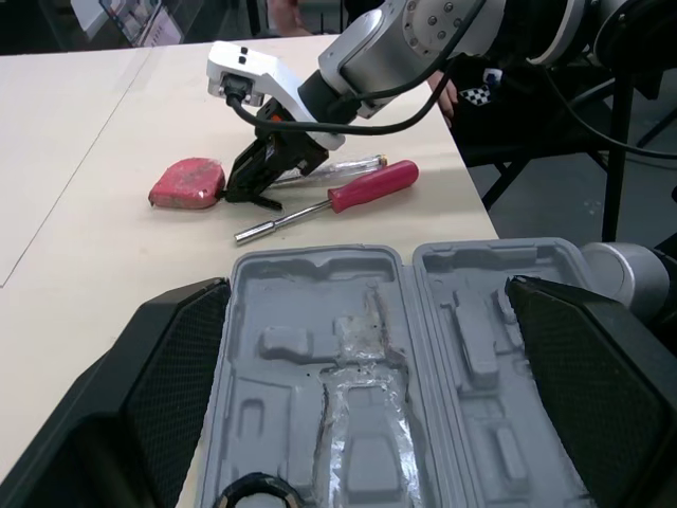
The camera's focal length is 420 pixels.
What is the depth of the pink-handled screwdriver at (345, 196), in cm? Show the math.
Actual size: about 17.3 cm
Edge pixels: (236, 240), (417, 168)
Apparent size = sqrt((417 - 236)^2 + (240 - 168)^2) = 195 px
Depth = focal length * actual size / apparent size = 420 * 17.3 / 195 = 37.3 cm
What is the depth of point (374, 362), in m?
0.255
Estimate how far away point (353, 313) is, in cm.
28.3
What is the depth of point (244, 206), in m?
0.379
